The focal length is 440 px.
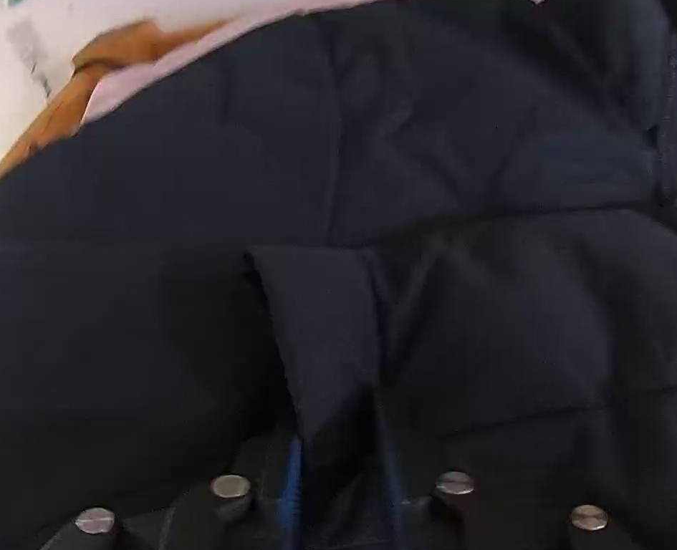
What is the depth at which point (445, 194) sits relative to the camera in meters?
0.159

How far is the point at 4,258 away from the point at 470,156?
7.49 inches

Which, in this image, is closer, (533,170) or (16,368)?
(16,368)

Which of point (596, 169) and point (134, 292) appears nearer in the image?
point (134, 292)

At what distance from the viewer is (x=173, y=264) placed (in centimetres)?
14.1

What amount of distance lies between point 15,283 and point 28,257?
0.039 ft

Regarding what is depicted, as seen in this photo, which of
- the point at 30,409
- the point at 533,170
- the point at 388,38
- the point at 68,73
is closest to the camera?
the point at 30,409

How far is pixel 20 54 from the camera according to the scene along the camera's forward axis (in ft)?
1.632

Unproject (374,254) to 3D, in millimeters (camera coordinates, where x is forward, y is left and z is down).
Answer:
(144, -12, -7)

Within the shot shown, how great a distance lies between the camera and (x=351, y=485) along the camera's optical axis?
10.1 centimetres

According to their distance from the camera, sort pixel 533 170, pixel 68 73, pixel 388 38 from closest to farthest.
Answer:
pixel 533 170 → pixel 388 38 → pixel 68 73

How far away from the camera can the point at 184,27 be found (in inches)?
18.07

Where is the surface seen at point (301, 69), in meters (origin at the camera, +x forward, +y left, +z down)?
(0.185, 0.016, -0.092)

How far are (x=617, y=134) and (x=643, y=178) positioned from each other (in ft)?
0.083

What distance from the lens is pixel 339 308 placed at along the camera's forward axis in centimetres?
12.5

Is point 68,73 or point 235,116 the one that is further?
point 68,73

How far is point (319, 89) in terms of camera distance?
18.0 centimetres

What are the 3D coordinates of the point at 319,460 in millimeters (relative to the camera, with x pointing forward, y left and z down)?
(101, 4, 45)

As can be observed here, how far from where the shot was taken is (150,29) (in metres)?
0.432

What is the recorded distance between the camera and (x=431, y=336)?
0.129m

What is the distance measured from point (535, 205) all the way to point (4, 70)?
0.783 meters

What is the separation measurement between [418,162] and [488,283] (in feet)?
0.183

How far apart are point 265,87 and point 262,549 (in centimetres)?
17.3
